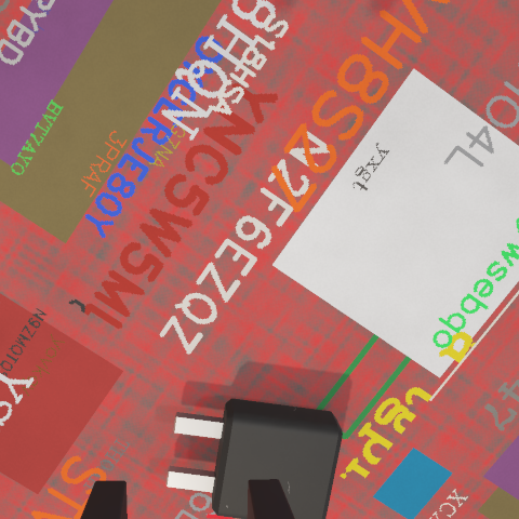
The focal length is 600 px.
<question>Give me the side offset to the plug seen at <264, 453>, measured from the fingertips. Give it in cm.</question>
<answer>Right by 2.7 centimeters</answer>
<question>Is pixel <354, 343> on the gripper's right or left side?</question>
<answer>Right</answer>
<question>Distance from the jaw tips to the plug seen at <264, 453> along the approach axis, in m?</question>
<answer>0.090 meters</answer>
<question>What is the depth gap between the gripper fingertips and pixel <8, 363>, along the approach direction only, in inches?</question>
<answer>4.4 inches</answer>
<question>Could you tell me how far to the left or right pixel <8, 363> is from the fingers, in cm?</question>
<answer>Left by 6.7 centimeters</answer>
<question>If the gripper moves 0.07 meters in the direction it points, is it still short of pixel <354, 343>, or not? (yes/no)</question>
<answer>Yes</answer>
